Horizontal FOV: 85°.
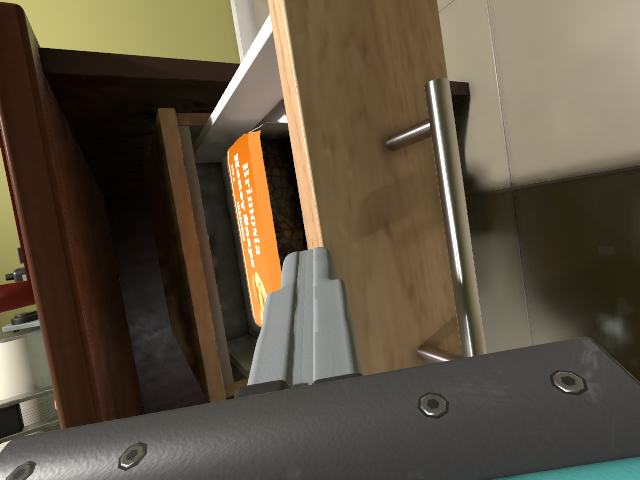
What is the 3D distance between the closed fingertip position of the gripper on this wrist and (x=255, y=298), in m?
0.271

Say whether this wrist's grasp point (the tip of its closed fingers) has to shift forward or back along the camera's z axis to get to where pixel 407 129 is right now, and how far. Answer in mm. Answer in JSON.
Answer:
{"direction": "forward", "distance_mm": 38}

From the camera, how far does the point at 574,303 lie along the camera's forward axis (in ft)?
2.013

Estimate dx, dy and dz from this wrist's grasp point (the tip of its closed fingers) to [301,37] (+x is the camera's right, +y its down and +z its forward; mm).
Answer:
(-6, -118, 29)

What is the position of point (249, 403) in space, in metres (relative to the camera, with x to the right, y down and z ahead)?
(-0.013, 0.030, 0.063)

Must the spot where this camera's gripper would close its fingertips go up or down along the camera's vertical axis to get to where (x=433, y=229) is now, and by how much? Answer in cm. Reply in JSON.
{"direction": "up", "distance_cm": 2.0}

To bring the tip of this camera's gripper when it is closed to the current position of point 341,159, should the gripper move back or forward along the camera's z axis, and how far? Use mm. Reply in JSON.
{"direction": "forward", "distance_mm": 38}

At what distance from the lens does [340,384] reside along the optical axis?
6.2 centimetres

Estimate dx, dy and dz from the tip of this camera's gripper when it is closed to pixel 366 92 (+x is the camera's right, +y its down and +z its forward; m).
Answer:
(0.030, -0.098, 0.048)

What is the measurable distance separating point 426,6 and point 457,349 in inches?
8.83

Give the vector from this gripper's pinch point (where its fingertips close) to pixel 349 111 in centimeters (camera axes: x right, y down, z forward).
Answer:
(2.0, -8.4, 4.2)

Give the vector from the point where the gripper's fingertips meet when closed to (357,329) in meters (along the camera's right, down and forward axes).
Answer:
(0.024, 0.036, 0.040)

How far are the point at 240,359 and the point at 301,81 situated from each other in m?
0.461

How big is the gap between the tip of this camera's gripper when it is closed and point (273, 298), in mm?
38

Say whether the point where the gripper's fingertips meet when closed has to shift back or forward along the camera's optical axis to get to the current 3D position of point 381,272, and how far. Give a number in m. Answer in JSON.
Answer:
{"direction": "forward", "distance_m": 0.049}

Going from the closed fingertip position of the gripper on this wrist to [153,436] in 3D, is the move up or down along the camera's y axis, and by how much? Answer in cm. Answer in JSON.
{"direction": "down", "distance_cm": 2.2}

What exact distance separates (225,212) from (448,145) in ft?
1.771

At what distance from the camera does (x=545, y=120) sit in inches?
23.88

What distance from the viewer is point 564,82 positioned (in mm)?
573

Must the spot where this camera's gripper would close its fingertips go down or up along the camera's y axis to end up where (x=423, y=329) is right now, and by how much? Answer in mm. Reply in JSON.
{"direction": "down", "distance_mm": 42}
